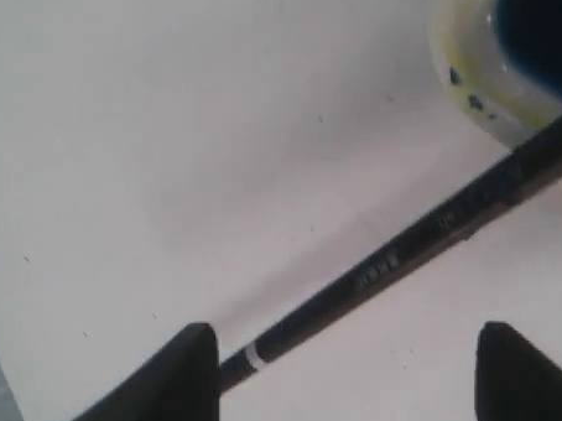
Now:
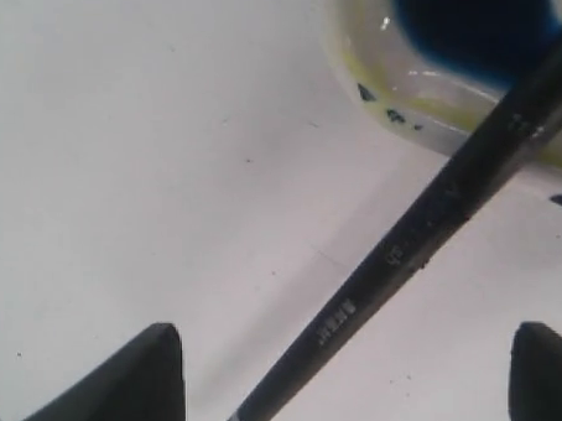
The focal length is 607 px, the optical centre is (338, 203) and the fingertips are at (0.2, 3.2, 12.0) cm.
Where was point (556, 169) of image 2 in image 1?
out of view
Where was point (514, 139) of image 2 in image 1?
out of view
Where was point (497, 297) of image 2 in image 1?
[515, 286]
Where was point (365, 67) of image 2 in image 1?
[461, 55]
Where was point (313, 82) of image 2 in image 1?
[404, 61]
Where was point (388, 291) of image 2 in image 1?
[432, 251]
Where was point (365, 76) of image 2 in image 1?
[459, 62]
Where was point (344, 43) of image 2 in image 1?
[449, 31]
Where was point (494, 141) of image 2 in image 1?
out of view
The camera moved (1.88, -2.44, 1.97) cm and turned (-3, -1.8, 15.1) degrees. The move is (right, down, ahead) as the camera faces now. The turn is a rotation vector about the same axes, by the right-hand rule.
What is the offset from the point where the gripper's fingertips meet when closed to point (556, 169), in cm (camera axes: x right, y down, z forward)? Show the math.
Same point in image 1: out of view, so can't triangulate
Depth by eye ≈ 13.1 cm
Right of the camera = (x - centre x) × depth / focal length = (556 - 338) × 13.1 / 607 = 4.7 cm
Down from the camera = (y - centre y) × depth / focal length = (169 - 203) × 13.1 / 607 = -0.7 cm
Offset = (right, down, depth) - fingertips = (4.7, -0.7, 13.1) - (0.2, 3.2, 12.0) = (4.5, -3.9, 1.1) cm
Between the fingers? no
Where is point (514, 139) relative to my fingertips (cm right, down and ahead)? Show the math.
Same point in image 1: out of view, so can't triangulate
Depth by eye ≈ 11.8 cm
Right of the camera = (x - centre x) × depth / focal length = (514 - 338) × 11.8 / 607 = 3.4 cm
Down from the camera = (y - centre y) × depth / focal length = (139 - 203) × 11.8 / 607 = -1.2 cm
Offset = (right, down, depth) - fingertips = (3.4, -1.2, 11.8) - (0.2, 3.2, 12.0) = (3.2, -4.4, -0.2) cm
Between the fingers? no
